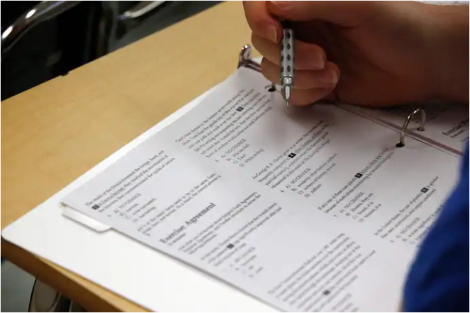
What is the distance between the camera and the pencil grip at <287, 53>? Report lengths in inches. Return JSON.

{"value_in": 19.2}

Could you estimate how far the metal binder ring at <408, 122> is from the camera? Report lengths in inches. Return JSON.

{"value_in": 18.9}

